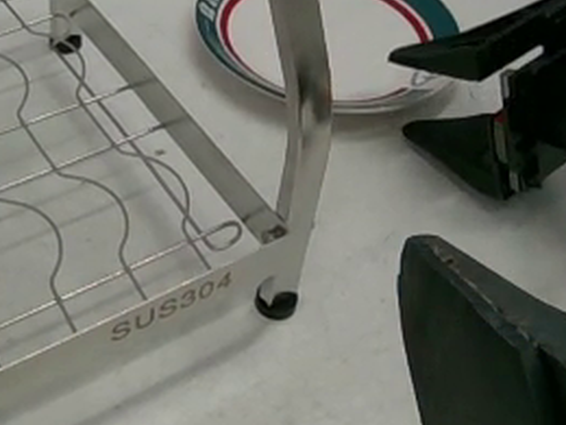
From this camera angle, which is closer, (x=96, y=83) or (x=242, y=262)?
(x=242, y=262)

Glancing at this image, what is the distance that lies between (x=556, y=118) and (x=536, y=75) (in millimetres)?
27

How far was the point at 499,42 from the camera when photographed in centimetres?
49.4

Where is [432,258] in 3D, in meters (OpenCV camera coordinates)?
(0.022, 0.007, 0.131)

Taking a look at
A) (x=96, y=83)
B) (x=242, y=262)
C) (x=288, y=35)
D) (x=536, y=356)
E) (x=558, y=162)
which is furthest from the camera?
(x=96, y=83)

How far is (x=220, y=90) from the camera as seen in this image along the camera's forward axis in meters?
0.598

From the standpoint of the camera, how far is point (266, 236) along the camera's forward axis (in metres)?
0.430

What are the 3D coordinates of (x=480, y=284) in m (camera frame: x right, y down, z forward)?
(0.026, 0.009, 0.117)

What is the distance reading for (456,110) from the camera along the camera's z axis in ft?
2.035

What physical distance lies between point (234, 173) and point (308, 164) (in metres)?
0.071

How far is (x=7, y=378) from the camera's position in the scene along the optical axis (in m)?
0.356

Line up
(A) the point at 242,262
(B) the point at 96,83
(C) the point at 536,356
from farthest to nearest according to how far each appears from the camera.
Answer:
1. (B) the point at 96,83
2. (A) the point at 242,262
3. (C) the point at 536,356

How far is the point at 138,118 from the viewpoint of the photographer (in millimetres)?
568

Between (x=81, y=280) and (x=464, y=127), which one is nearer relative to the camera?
(x=81, y=280)

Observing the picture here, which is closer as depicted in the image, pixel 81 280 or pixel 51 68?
pixel 81 280

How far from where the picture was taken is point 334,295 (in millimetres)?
497

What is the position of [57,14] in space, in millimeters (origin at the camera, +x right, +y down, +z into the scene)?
(-157, -138, 575)

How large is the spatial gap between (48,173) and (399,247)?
0.220m

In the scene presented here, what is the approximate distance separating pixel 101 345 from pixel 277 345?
115mm

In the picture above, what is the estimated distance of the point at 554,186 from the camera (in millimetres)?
581

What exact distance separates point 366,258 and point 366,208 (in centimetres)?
4.0

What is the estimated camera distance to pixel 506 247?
21.23 inches

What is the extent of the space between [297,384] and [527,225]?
0.194 meters
